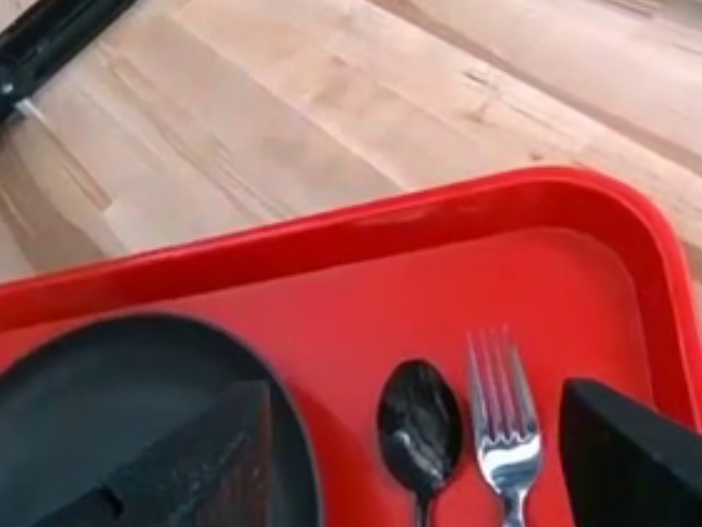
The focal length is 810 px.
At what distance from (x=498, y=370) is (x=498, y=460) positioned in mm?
42

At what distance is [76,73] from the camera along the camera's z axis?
629mm

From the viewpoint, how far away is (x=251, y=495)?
8.9cm

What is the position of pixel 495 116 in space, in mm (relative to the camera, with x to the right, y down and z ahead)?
(79, -80, 442)

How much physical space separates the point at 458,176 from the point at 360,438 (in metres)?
0.149

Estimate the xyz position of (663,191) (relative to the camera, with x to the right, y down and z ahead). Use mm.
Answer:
(146, -34, 379)

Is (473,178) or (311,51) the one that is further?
(311,51)

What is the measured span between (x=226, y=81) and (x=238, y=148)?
67 millimetres

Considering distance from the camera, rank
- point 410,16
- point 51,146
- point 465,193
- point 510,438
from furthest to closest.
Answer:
1. point 51,146
2. point 410,16
3. point 465,193
4. point 510,438

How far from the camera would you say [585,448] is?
9.6cm

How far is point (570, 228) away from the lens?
15.24 inches

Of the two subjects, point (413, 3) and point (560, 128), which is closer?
point (560, 128)

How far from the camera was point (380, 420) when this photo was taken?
35.4 cm

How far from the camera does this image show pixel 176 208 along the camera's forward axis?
50.3cm

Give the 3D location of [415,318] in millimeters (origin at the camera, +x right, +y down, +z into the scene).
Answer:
(32, 27, 395)

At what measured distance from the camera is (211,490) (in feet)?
0.238

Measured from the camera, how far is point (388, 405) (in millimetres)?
355

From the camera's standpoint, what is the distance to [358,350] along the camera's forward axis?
397 mm

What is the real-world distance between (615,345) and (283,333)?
0.165 metres

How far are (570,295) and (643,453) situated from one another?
296 millimetres

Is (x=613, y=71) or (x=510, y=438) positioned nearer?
(x=510, y=438)

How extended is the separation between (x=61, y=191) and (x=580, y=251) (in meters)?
0.358

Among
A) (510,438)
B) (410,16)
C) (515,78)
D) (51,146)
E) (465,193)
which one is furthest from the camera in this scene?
(51,146)
